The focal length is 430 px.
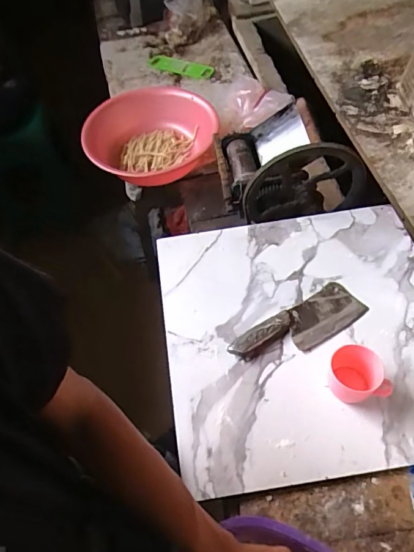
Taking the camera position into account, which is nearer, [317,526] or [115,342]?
[317,526]

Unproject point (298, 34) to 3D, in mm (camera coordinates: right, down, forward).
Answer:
(358, -943, 1698)

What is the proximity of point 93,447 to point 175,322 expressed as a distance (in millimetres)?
339

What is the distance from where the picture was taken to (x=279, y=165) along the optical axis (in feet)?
2.900

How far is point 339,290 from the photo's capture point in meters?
0.779

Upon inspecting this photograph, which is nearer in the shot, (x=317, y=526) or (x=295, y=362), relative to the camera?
(x=317, y=526)

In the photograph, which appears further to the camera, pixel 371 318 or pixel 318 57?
pixel 318 57

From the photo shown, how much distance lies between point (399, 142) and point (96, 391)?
122.8 centimetres

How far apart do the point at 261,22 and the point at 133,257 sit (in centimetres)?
115.6

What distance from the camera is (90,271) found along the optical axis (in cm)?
193.7

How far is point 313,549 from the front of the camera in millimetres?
501

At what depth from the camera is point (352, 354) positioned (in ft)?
2.083

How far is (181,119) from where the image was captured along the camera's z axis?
1393 mm

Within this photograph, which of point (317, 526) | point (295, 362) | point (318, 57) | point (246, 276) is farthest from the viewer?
point (318, 57)

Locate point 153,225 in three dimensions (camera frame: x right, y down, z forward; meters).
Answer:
(-0.230, -0.219, 1.858)

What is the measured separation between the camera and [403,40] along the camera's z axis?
5.510ft

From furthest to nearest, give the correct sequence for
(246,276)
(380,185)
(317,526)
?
(380,185) > (246,276) > (317,526)

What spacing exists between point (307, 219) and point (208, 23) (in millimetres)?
1281

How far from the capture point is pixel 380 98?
1442mm

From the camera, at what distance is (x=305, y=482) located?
23.38 inches

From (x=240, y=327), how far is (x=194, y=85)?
1193mm

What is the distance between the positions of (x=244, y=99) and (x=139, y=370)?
3.964 feet

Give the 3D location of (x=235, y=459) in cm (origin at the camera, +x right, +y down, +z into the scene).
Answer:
(4.1, 26.4, 61.8)
